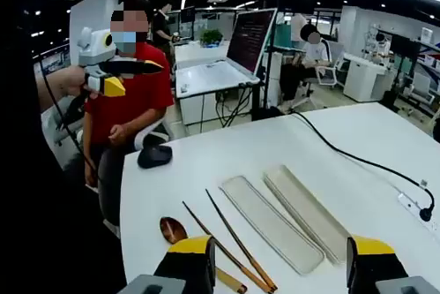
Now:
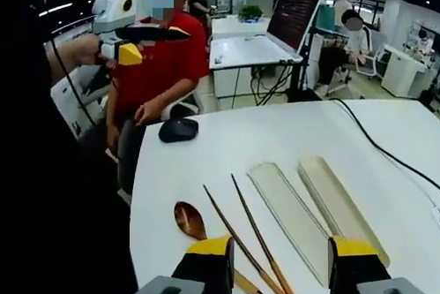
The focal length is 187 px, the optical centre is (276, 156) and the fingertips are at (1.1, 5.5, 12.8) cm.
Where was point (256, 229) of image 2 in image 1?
[233, 232]
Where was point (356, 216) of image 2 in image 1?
[322, 212]
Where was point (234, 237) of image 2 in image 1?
[214, 240]
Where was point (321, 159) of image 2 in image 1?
[283, 167]
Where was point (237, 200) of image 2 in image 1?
[213, 210]
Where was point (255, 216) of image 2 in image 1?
[230, 222]
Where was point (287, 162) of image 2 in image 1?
[254, 174]
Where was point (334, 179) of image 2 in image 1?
[297, 182]
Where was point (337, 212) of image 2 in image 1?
[303, 210]
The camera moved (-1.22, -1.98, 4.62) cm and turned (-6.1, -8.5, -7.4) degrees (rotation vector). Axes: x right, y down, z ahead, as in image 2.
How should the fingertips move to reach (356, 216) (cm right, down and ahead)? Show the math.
In image 1: (322, 212)
Lens distortion: too large to triangulate
Estimated depth ≈ 27.5 cm
Right of the camera ≈ 13.1 cm
Down from the camera ≈ 9.9 cm
Offset = (right, down, depth) - fingertips = (13.1, 9.9, 27.5) - (1.1, 5.5, 12.8) = (12.0, 4.4, 14.7) cm
Between the fingers? no
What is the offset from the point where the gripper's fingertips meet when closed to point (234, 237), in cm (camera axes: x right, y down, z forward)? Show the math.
In image 1: (214, 240)
Lens distortion: too large to triangulate
Estimated depth ≈ 25.0 cm
Right of the camera ≈ -6.1 cm
Down from the camera ≈ 11.9 cm
Offset = (right, down, depth) - fingertips = (-6.1, 11.9, 25.0) - (1.1, 5.5, 12.8) = (-7.2, 6.4, 12.2) cm
Between the fingers? no
